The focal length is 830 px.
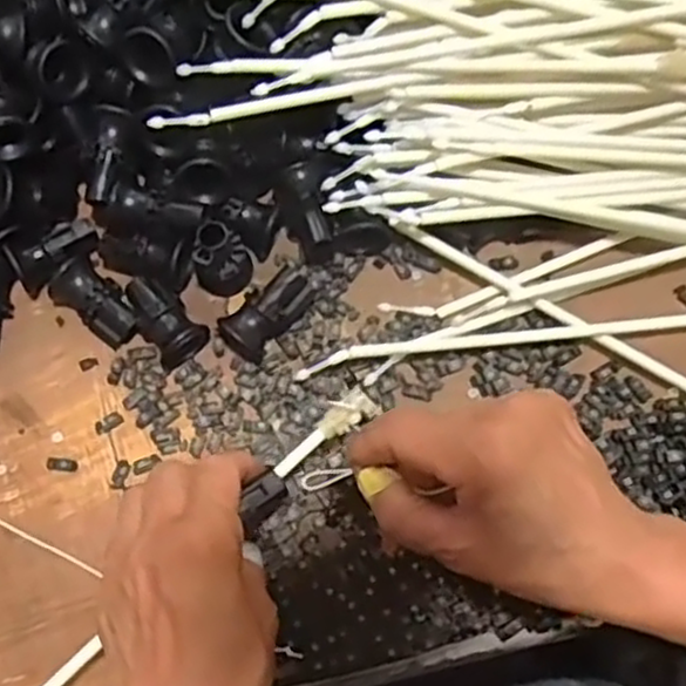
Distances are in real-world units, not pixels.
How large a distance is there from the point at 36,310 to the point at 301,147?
6.50 inches

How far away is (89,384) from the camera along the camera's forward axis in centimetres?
42.1

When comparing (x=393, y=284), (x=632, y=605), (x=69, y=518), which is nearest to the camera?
(x=632, y=605)

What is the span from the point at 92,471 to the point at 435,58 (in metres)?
0.263

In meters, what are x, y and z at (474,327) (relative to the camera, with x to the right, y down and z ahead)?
(0.065, -0.007, 0.426)

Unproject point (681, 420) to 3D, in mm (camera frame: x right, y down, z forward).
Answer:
(165, 38, 426)

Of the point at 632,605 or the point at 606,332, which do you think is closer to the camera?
the point at 632,605

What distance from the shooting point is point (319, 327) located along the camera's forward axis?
0.435 meters

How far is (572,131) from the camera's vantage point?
1.382 feet

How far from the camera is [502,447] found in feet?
0.969

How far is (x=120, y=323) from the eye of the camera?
0.417m

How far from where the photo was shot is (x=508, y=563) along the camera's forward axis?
0.305 meters

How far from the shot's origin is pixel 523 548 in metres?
0.301

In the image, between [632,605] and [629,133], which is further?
[629,133]

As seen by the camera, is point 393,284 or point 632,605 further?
point 393,284

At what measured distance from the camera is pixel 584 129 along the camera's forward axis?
0.421m

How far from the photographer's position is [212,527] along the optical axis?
0.318 meters

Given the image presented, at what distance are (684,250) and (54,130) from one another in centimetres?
32.6

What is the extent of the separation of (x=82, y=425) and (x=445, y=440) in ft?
0.669

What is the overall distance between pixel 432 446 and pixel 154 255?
0.192 m

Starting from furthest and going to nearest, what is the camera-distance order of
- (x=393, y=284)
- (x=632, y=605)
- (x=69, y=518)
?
(x=393, y=284)
(x=69, y=518)
(x=632, y=605)

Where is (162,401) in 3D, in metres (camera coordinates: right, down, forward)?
(-0.093, 0.030, 0.420)

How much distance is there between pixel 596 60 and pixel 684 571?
233mm
